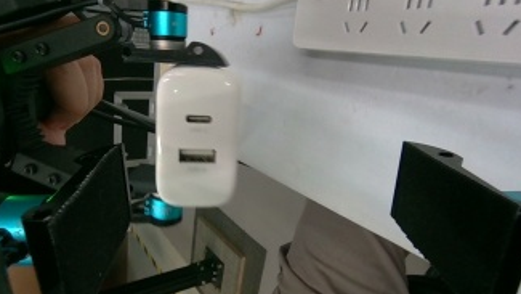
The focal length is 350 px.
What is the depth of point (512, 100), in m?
0.192
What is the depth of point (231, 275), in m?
1.757
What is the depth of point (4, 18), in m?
0.132
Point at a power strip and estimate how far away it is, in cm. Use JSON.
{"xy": [468, 15], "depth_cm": 18.0}
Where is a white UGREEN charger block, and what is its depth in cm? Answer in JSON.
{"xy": [197, 90], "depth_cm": 11.1}
